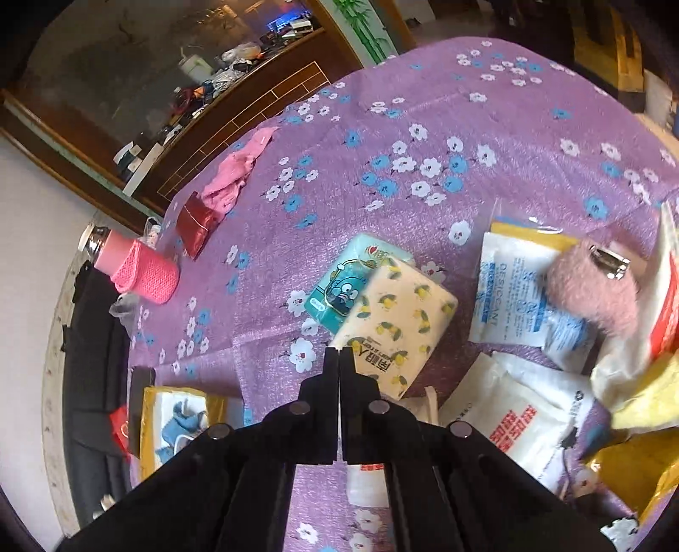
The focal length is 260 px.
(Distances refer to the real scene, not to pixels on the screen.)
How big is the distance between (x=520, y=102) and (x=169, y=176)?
4.379ft

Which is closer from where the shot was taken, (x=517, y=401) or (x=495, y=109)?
(x=517, y=401)

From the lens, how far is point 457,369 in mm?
145

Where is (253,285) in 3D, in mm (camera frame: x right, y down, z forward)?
(-89, -1, 264)

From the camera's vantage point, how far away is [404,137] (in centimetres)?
24.9

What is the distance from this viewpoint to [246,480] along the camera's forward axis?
49 mm

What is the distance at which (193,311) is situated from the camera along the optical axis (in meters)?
0.31

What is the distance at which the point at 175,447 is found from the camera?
18.2 centimetres

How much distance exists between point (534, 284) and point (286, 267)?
0.688 feet

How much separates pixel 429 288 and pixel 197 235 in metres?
0.36

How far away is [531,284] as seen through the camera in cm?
11.5

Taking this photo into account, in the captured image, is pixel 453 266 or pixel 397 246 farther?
pixel 397 246

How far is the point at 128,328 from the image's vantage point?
0.75 m

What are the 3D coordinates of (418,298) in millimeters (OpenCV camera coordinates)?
(43, 6, 134)

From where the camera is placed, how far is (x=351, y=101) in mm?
332

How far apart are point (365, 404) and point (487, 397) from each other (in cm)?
8.5
